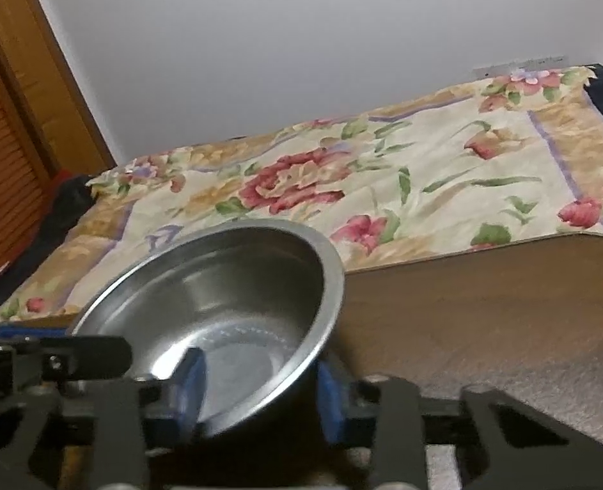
i need the depth for the surface at (x=592, y=271)
(in m)
Answer: about 0.181 m
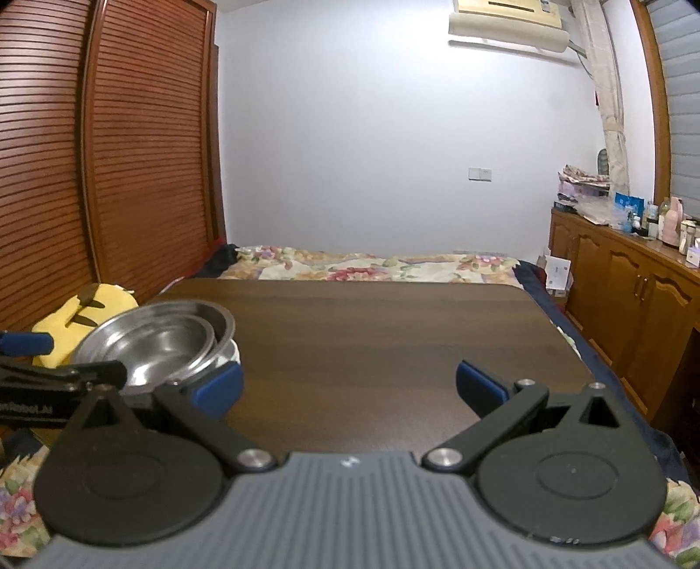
i need the depth for the surface at (x=75, y=239)
(in m)
Answer: about 0.699 m
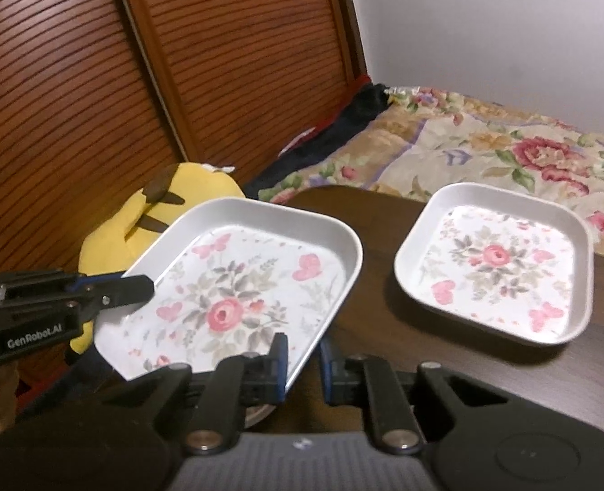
i need the depth for the surface at (x=241, y=252)
(in m)
Answer: about 0.216 m
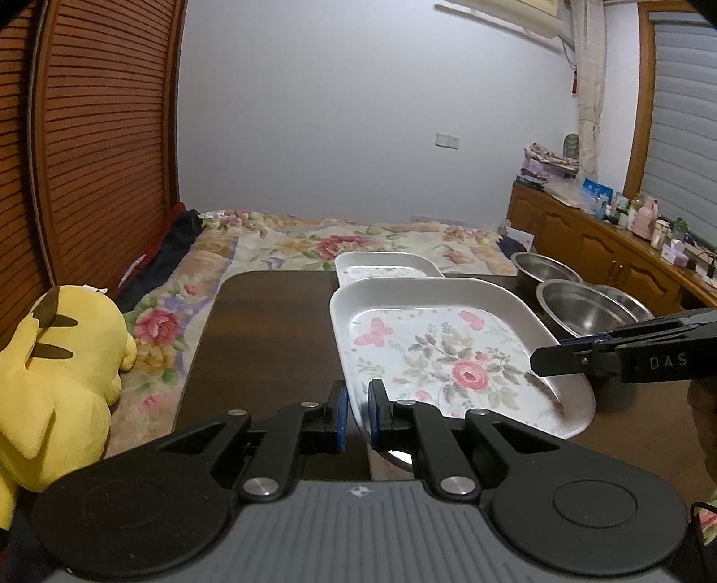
i need the depth for the surface at (x=383, y=178)
(in m)
Answer: about 2.078 m
